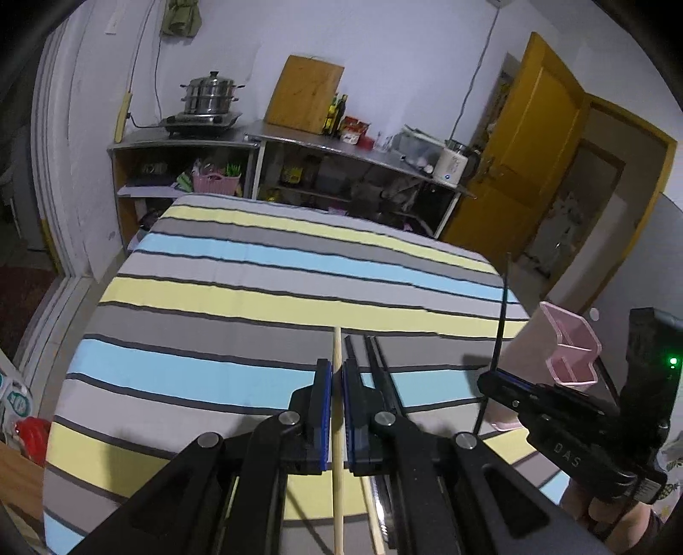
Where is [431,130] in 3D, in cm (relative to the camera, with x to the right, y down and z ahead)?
(59.6, -107.3, 135.4)

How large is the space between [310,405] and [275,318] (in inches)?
8.63

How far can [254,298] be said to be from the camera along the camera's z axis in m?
0.309

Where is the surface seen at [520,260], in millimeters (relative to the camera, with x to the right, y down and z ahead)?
(2444, -509, 2888)

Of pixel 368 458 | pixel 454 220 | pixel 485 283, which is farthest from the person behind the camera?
pixel 454 220

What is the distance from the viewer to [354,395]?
0.304 ft

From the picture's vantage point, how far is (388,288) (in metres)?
0.402

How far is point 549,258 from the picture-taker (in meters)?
2.828

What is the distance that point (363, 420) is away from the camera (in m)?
0.079

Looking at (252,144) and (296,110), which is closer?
(252,144)

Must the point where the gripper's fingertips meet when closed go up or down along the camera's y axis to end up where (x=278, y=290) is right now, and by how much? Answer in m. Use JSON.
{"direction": "up", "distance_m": 0.045}

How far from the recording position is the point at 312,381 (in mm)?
255

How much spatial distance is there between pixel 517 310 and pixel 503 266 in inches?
67.21

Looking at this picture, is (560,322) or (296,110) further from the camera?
(296,110)

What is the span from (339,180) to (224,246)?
1.229 m

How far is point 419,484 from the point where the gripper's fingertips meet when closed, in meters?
0.084

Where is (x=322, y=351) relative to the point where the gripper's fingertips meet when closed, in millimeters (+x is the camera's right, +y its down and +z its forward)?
(-17, 24, 154)

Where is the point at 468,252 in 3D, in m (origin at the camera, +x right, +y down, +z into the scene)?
(0.350, -0.123, 0.637)

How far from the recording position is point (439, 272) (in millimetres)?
496

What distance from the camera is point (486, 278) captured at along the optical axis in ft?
1.817

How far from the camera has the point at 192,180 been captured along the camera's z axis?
3.159 ft

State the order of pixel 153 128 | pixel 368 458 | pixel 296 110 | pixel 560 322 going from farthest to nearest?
pixel 296 110 → pixel 153 128 → pixel 560 322 → pixel 368 458

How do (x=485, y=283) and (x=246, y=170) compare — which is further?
(x=246, y=170)

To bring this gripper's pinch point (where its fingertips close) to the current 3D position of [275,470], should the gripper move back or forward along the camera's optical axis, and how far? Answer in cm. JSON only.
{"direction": "back", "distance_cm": 7.2}

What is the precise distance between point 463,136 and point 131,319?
1.952 metres

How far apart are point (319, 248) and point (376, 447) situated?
0.382 meters

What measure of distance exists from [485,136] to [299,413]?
1.800 m
